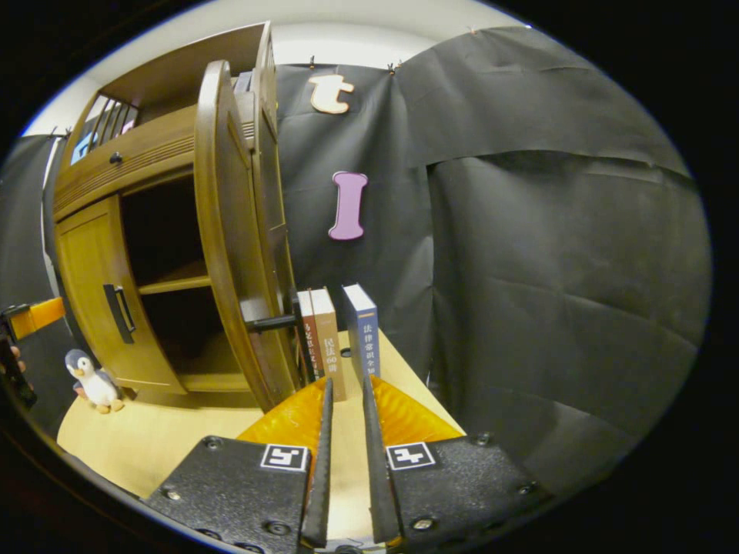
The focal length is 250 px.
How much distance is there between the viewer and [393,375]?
0.644 meters

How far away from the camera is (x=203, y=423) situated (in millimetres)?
413

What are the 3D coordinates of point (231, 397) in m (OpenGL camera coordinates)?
(-0.370, -0.377, -0.529)

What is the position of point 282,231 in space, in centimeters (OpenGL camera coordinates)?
(-23.2, 14.1, -62.9)

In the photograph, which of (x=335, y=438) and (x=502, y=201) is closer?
(x=335, y=438)

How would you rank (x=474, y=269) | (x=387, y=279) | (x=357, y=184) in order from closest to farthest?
(x=474, y=269)
(x=357, y=184)
(x=387, y=279)

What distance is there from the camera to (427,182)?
3.421 feet

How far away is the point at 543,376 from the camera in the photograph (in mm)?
544

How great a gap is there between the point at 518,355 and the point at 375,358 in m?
0.462

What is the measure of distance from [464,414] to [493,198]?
0.904 metres

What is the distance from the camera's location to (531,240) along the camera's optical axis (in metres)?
0.563

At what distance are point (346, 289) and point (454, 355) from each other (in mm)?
637

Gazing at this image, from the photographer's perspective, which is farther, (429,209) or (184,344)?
(429,209)

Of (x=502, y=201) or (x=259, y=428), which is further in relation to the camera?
(x=502, y=201)

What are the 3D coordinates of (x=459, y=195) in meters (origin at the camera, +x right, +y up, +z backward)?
(0.303, 0.304, -0.751)

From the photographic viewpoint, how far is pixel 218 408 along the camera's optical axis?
1.560ft

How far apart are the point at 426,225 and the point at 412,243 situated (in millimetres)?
119

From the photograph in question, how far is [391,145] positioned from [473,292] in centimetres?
80.8

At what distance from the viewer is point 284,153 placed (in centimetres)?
86.7

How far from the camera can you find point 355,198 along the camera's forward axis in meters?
1.006

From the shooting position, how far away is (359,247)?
3.591 feet

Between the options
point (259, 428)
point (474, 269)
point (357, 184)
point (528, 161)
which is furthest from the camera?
point (357, 184)

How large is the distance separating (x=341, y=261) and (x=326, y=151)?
1.810 feet
